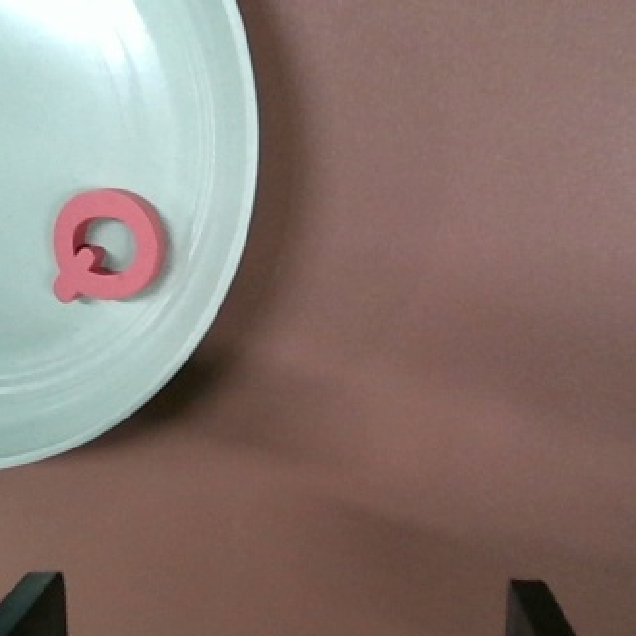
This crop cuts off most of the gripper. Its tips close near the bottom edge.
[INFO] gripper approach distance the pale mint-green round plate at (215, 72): 5.2 cm
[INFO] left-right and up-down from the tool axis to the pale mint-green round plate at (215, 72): 2.2 cm to the left, 13.0 cm up
